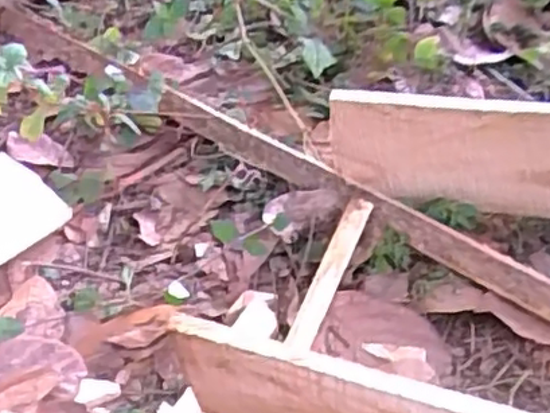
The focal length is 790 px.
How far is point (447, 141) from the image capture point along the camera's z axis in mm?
668

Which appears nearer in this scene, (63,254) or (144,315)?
(144,315)

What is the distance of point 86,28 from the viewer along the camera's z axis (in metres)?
1.00

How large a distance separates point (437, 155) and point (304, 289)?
16.2 centimetres

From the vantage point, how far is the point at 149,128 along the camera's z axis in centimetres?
82.6

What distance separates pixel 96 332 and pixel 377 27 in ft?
1.58

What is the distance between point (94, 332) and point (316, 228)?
21.2cm

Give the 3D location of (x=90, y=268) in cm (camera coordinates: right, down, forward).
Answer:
(-16.9, 5.7, 72.2)

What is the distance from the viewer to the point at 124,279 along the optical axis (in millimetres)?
694

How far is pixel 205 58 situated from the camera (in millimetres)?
950

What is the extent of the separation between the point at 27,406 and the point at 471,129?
0.41 metres

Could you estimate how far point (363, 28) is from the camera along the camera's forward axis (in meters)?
0.94

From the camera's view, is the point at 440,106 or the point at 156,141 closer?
the point at 440,106

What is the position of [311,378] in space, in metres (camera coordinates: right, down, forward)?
(0.021, 0.100, 0.458)

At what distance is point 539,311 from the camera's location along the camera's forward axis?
0.62 m

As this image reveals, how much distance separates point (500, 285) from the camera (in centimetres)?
63.8

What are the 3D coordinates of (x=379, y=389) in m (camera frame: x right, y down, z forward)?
(0.059, 0.102, 0.440)

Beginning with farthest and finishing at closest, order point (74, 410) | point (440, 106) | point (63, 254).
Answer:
point (63, 254) → point (440, 106) → point (74, 410)

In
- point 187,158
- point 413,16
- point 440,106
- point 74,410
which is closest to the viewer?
point 74,410

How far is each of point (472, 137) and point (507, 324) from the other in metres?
0.15

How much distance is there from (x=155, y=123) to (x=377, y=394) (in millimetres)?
464

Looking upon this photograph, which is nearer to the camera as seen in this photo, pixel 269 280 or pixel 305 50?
pixel 269 280

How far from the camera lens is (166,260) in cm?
71.6
